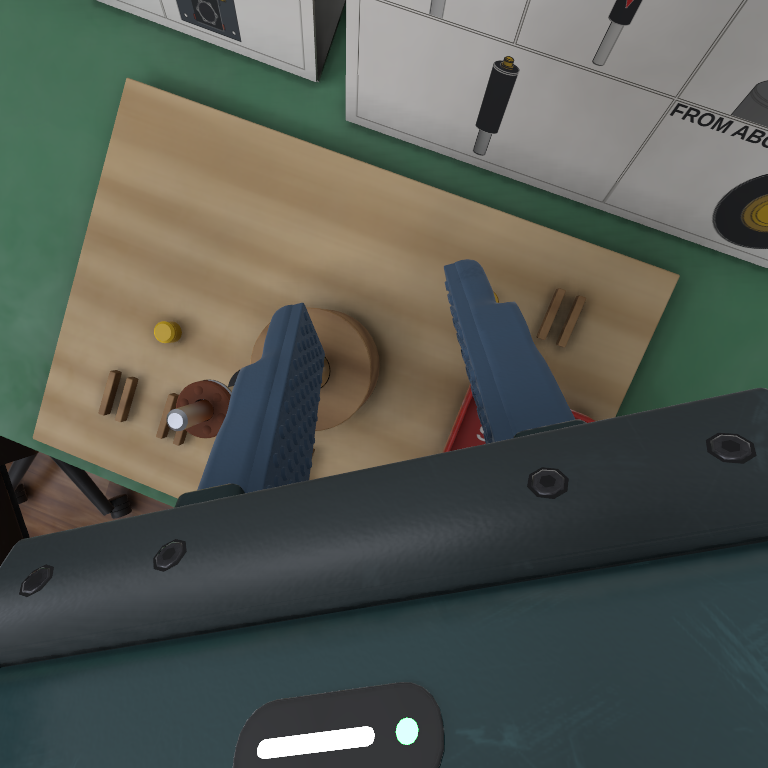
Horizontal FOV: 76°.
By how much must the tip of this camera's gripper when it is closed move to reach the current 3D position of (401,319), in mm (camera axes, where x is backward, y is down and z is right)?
(-240, -29, 15)

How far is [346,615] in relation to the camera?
0.053m

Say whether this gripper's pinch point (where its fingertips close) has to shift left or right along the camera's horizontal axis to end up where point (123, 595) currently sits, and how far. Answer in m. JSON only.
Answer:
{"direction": "left", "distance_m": 0.032}

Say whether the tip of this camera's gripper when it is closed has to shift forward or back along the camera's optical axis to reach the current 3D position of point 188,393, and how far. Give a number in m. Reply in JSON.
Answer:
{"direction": "forward", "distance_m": 0.041}

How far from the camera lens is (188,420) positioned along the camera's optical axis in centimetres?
17.3

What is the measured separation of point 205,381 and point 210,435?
2.2 cm

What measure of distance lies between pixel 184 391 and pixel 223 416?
0.73 inches

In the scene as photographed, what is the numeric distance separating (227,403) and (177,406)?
21mm

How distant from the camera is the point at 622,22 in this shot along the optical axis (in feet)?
0.869

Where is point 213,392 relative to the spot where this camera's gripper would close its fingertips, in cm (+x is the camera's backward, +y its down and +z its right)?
(-4.0, 2.6, -6.6)

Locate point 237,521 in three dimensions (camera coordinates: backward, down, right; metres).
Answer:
(-0.067, 0.019, -0.020)

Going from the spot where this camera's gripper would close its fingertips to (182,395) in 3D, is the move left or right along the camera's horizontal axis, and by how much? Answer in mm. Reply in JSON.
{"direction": "left", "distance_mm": 79}

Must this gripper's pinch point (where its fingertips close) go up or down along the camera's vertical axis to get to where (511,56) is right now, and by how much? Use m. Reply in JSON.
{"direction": "up", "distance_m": 0.180}

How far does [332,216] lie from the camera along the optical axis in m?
0.387

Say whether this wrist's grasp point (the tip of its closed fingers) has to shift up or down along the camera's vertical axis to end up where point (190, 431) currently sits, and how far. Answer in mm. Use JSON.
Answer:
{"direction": "down", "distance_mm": 41}

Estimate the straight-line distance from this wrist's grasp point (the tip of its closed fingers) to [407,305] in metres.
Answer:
0.242

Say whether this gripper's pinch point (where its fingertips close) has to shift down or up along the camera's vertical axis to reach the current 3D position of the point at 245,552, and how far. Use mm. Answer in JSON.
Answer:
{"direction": "down", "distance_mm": 44}

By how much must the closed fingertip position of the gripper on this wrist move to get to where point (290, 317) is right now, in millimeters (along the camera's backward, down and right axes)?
(9, 3, -26)

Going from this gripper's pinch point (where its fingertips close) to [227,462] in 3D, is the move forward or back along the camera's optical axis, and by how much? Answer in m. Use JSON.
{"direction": "back", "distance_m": 0.054}

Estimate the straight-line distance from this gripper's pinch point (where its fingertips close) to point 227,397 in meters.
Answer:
0.078
